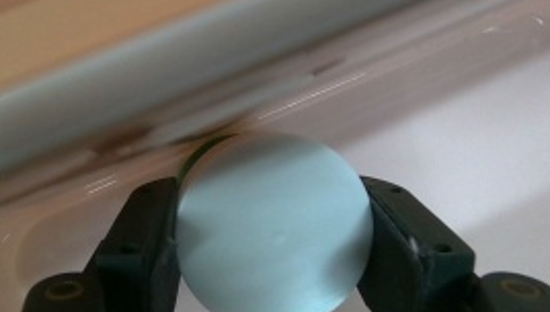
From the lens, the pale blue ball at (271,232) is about 8.7cm away.
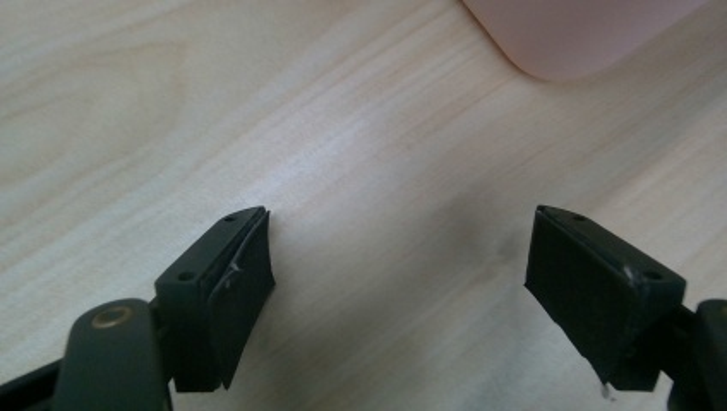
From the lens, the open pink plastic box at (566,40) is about 10.5cm away.
